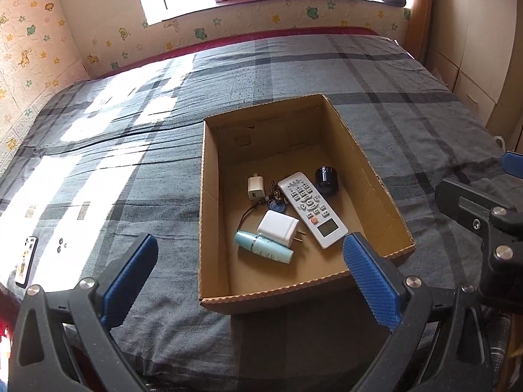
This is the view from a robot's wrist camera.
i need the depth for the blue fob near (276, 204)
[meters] 0.361 m
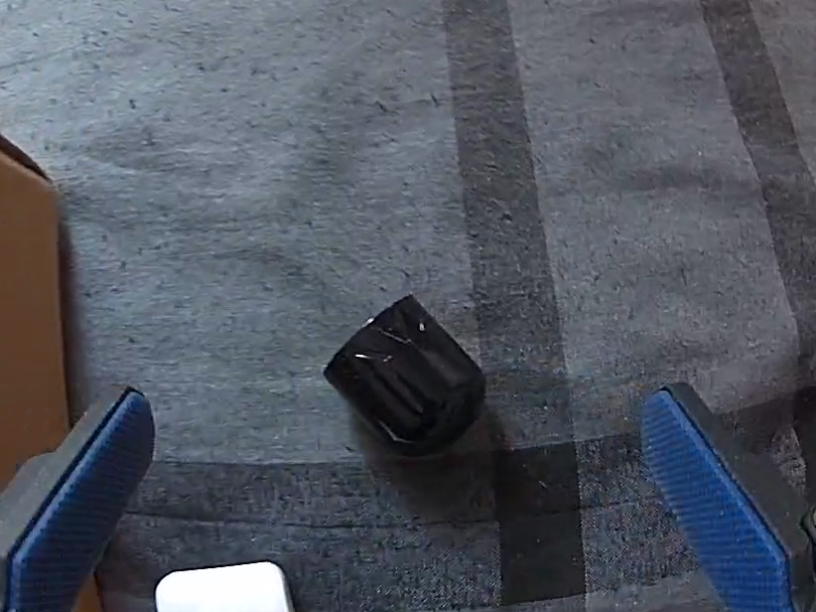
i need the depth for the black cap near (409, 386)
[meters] 0.171 m
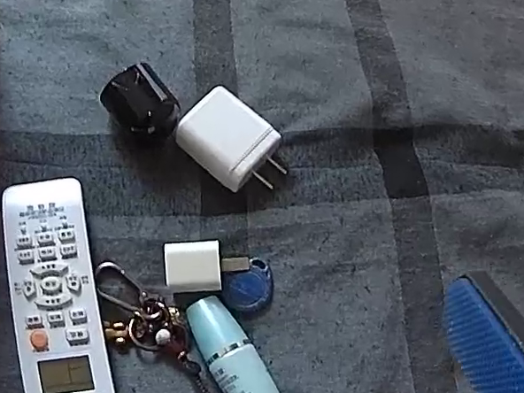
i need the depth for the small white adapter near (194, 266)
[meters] 0.276 m
